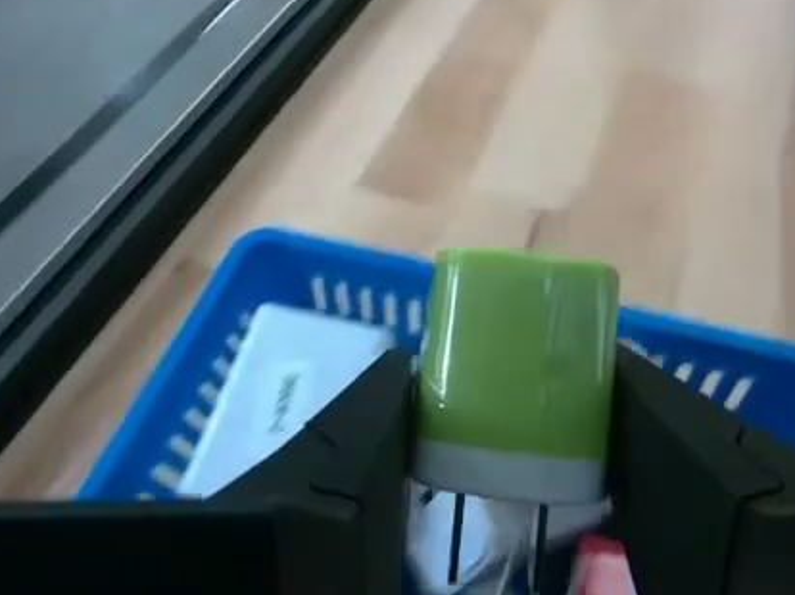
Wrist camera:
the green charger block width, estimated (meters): 0.025
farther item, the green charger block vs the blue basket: blue basket
